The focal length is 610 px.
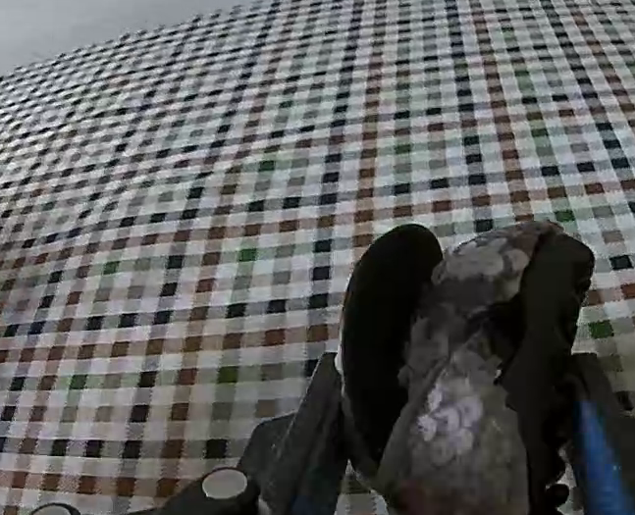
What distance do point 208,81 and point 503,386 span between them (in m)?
0.259

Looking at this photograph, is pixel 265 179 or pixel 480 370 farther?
pixel 265 179

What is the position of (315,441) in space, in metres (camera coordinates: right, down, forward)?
(-0.001, 0.030, 0.095)

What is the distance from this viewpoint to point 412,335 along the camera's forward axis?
0.106 m

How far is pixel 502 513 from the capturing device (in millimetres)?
87

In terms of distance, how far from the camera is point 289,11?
0.357 m

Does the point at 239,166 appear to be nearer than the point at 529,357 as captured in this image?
No

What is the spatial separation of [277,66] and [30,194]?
143mm

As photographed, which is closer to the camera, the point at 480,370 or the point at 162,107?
the point at 480,370

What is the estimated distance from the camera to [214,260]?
0.211 m

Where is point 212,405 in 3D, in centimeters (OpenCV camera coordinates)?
(-3.1, 4.3, 17.0)

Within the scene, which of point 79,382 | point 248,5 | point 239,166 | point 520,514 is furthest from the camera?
point 248,5

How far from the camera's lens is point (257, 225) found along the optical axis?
0.219 meters

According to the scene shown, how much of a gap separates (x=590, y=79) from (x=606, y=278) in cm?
11.8

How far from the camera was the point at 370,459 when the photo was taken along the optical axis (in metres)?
0.099

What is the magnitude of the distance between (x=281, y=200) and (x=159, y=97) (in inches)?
5.06

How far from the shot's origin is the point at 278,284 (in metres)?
0.196

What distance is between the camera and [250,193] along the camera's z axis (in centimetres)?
23.2

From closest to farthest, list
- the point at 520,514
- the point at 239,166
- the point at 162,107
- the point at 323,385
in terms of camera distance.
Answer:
the point at 520,514 → the point at 323,385 → the point at 239,166 → the point at 162,107

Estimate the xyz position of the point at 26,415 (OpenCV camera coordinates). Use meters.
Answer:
(-0.100, 0.053, 0.182)

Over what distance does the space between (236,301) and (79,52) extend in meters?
0.293

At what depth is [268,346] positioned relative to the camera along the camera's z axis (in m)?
0.180

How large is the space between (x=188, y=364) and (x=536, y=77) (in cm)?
18.9
